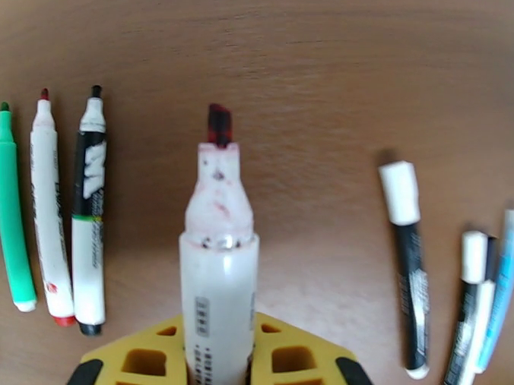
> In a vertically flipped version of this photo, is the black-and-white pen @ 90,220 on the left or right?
Left
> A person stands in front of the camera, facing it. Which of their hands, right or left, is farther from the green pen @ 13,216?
Left
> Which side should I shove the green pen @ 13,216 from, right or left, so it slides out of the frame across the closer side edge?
Right
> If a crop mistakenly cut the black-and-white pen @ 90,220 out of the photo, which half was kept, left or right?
Right
